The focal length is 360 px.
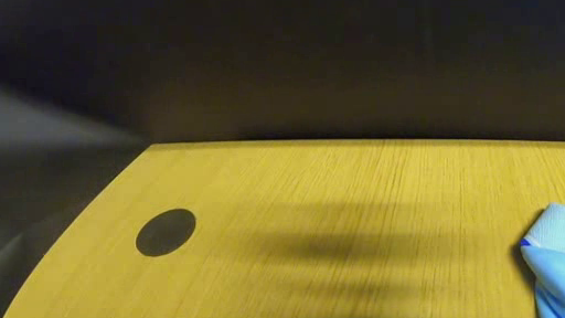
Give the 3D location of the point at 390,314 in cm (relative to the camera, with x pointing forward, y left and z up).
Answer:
(16.0, -5.1, -9.2)

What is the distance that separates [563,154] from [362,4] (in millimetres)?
196

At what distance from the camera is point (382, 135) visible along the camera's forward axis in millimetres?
274

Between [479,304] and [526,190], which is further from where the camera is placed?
[526,190]

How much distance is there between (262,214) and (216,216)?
0.126ft

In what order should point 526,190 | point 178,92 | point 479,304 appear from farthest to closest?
point 178,92 > point 526,190 > point 479,304

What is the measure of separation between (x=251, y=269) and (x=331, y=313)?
62 mm

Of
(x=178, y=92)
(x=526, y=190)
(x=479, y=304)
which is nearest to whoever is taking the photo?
(x=479, y=304)

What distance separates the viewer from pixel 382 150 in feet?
0.88

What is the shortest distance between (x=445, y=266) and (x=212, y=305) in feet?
0.47

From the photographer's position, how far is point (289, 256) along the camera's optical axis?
0.696ft

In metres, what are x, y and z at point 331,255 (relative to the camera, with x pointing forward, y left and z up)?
(0.204, -0.028, -0.066)

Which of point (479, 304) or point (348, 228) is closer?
point (479, 304)

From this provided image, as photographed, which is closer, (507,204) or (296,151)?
(507,204)

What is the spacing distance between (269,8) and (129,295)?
236 millimetres

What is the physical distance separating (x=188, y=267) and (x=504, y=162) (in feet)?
0.80

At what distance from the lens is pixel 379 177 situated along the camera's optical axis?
9.61 inches

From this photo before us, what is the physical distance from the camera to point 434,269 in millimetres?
173

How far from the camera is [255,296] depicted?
19.5 cm

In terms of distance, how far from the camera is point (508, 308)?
0.14 meters

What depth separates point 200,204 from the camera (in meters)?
0.28

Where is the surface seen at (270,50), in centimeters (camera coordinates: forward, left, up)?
(23.5, 1.2, 8.4)

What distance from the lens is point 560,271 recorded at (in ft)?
0.42
